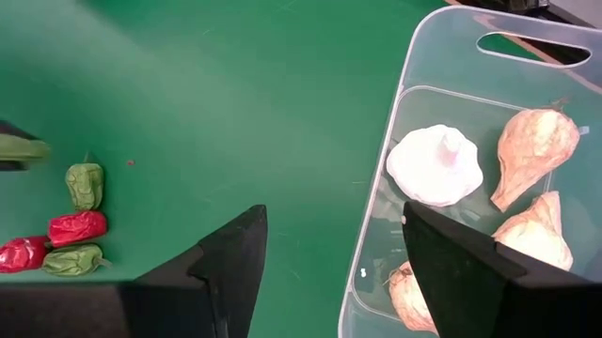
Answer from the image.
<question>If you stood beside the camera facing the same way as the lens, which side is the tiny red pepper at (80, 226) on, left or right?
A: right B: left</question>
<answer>B</answer>
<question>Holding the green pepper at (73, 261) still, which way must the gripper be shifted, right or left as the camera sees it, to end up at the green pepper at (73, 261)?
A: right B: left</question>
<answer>B</answer>
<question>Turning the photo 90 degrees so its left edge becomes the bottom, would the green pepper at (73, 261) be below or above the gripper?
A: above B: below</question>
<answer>B</answer>
